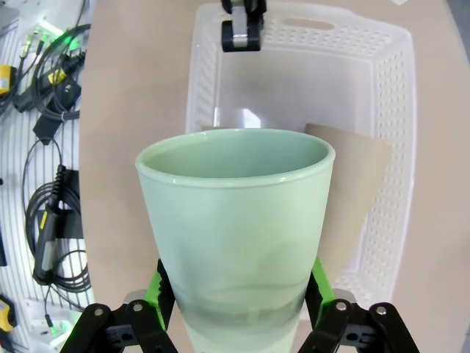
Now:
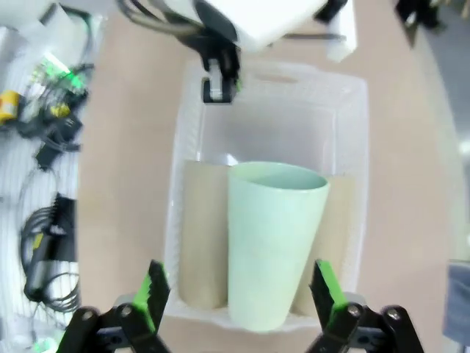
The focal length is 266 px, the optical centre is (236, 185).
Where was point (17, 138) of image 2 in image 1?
[14, 113]
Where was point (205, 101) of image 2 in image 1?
[225, 49]
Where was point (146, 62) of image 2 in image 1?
[148, 14]
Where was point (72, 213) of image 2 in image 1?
[76, 187]
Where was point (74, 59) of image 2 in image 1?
[70, 22]
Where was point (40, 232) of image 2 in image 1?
[45, 210]
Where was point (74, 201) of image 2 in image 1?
[78, 175]
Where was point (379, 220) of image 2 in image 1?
[418, 189]
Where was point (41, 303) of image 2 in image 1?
[52, 285]
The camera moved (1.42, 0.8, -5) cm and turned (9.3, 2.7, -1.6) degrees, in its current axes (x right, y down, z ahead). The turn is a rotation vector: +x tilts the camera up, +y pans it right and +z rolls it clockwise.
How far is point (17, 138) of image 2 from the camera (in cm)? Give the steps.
Match in image 1: (14, 113)
Lens distortion: too large to triangulate
Depth ≈ 53.3 cm
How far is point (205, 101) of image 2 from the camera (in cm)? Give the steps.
Match in image 1: (225, 49)
Lens distortion: too large to triangulate
Depth ≈ 22.6 cm
